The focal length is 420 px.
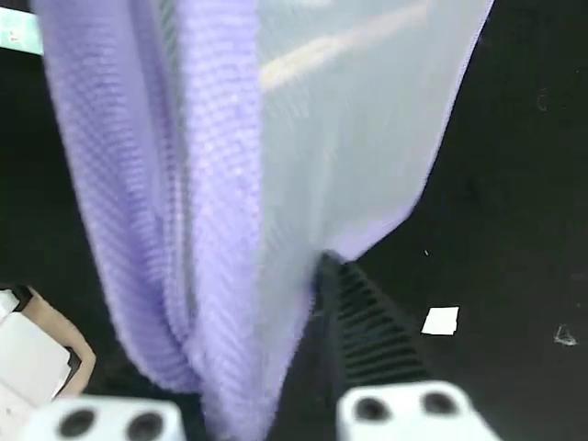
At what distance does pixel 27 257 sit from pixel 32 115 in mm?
82

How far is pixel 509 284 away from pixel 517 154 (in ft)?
0.312

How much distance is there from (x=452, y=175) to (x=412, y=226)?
4.0 centimetres

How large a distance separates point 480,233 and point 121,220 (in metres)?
0.254

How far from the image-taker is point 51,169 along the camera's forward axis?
0.227 m

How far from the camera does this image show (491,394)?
0.326m

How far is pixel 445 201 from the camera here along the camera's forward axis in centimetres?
26.9

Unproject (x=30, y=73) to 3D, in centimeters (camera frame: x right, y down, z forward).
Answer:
(-13.0, -7.2, 21.1)

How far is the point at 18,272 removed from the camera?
242mm

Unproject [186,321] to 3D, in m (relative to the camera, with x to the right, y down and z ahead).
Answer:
(-0.022, 0.023, 0.090)

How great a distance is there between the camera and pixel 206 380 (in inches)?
3.55

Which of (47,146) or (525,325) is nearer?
(47,146)

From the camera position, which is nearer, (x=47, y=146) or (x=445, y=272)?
(x=47, y=146)

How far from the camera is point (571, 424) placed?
34.7 cm

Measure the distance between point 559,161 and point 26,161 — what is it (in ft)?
1.040

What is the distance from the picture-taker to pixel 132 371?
0.084 meters

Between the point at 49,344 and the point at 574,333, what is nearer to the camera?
the point at 49,344

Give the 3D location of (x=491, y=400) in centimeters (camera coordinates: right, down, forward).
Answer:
(15.9, 14.4, 32.7)

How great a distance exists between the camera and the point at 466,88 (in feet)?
0.803

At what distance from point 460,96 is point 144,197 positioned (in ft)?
0.710

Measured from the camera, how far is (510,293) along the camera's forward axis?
30.1 centimetres
